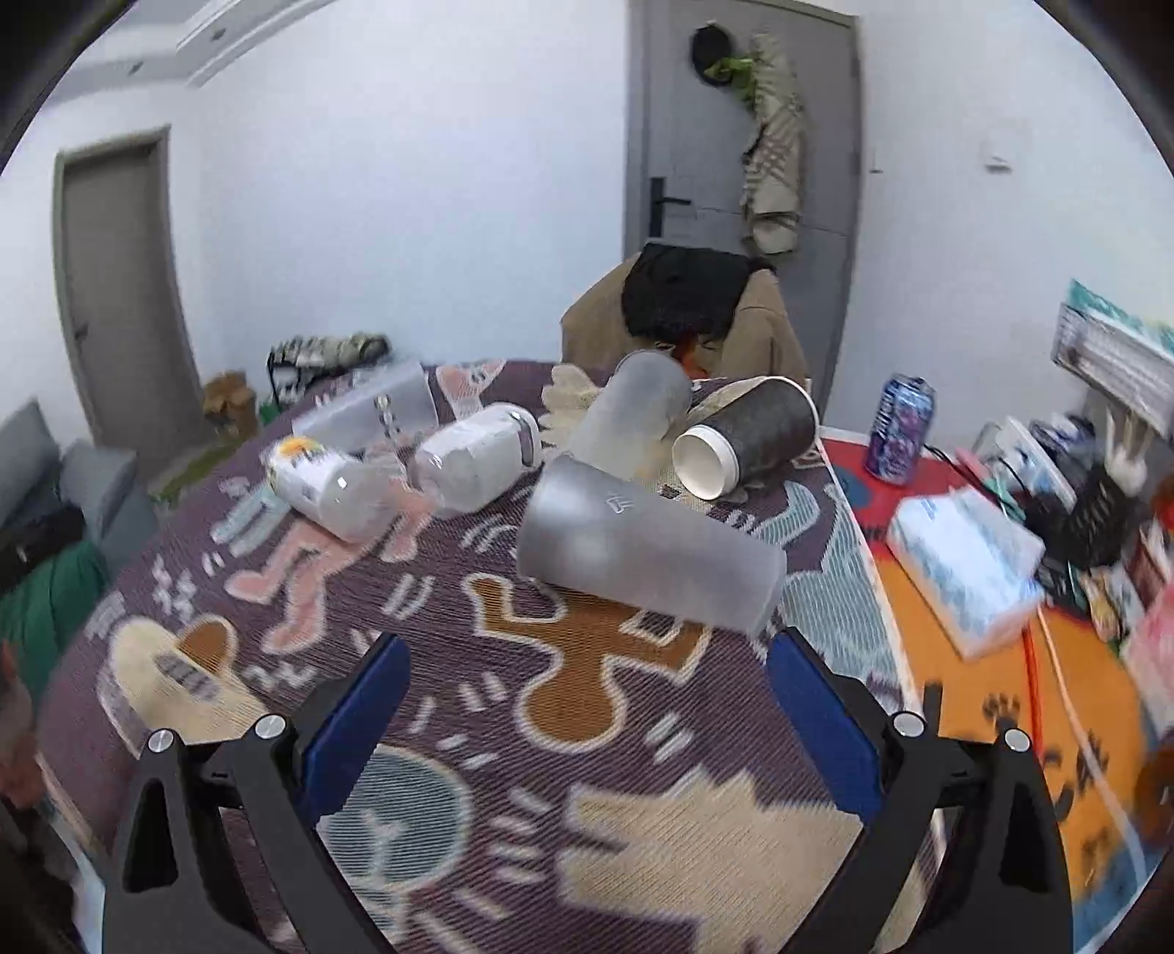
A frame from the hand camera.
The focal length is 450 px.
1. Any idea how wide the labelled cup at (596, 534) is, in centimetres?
6.7cm.
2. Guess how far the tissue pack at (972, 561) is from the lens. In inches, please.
9.5in.
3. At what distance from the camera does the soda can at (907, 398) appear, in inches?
14.4in.
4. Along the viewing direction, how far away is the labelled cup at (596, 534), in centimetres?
25.3cm.
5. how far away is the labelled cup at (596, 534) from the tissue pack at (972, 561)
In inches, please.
11.1in.
